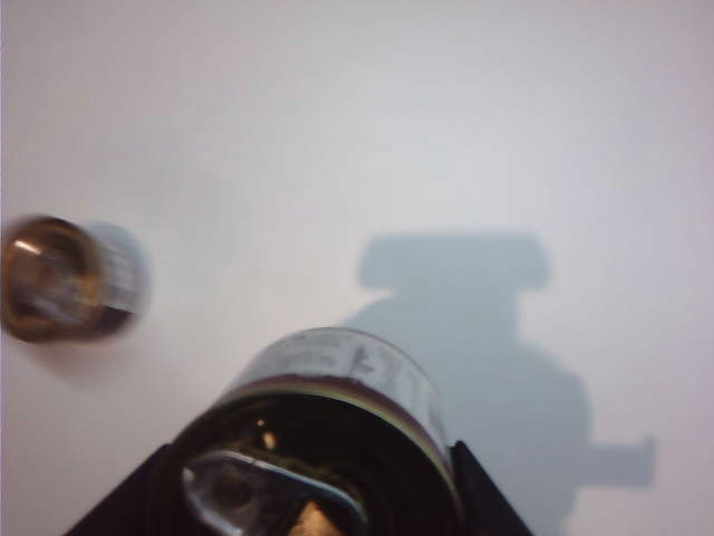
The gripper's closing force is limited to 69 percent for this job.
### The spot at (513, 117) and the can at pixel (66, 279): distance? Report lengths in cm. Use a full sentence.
From the spot at (513, 117) to the can at pixel (66, 279) it is 21.5 centimeters.

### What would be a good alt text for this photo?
Two cans and a gripper's shadow on a pale surface, seen from above.

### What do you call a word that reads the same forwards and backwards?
It is called a palindrome.

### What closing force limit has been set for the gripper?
The closing force is limited to 69 percent.

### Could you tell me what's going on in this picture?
A camera looks down past a can at the bottom edge toward a pale surface, with a blurry second can on the left and a bluish-grey shadow on the right.

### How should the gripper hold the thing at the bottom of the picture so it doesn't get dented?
Gently, around its sides

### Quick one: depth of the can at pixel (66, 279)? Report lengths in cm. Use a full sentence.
The depth of the can at pixel (66, 279) is 21.8 centimeters.

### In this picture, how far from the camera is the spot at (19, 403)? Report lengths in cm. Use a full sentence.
The camera sees the spot at (19, 403) at a depth of 25.2 centimeters.

